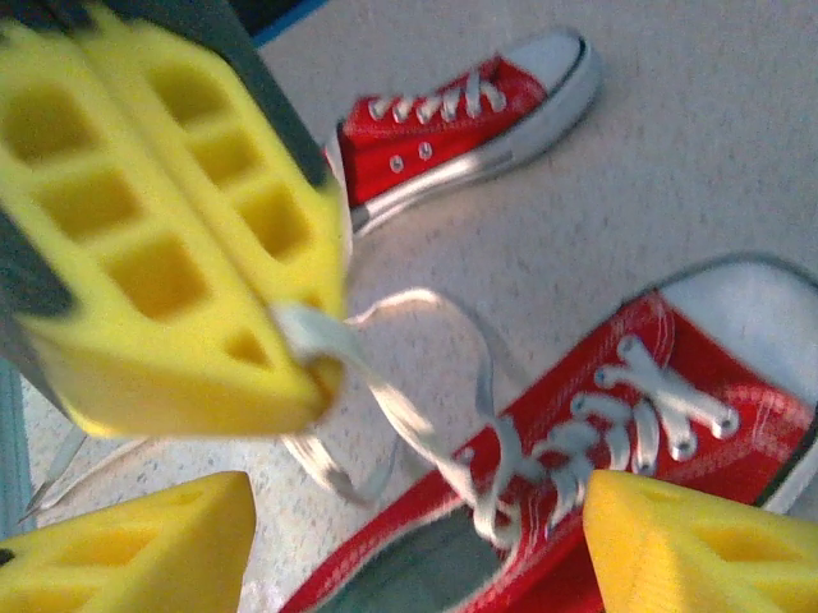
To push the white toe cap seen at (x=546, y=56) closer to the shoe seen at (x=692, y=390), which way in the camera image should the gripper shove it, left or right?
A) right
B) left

A)

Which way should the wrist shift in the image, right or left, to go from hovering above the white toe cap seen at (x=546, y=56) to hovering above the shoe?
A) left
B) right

B)

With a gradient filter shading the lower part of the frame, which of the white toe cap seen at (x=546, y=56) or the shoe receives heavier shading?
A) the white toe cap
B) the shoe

B)

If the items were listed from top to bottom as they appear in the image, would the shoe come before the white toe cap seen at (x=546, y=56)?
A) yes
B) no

B)

